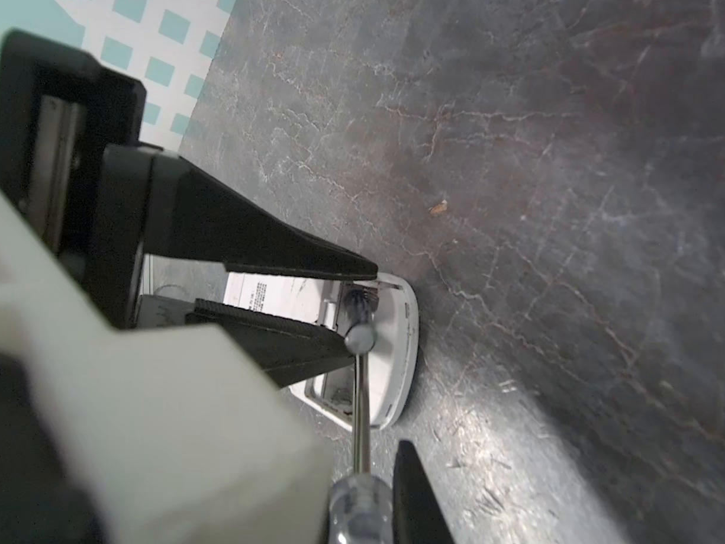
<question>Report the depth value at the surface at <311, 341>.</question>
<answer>14.3 cm</answer>
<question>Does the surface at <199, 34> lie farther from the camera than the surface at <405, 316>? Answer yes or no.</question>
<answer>Yes</answer>
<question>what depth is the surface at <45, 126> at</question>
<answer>8.5 cm</answer>
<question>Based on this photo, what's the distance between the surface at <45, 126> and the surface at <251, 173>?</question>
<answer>21.8 cm</answer>
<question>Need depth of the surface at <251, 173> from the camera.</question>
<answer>29.8 cm</answer>
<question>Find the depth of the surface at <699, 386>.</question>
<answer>8.7 cm</answer>
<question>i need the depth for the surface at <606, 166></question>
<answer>10.6 cm</answer>
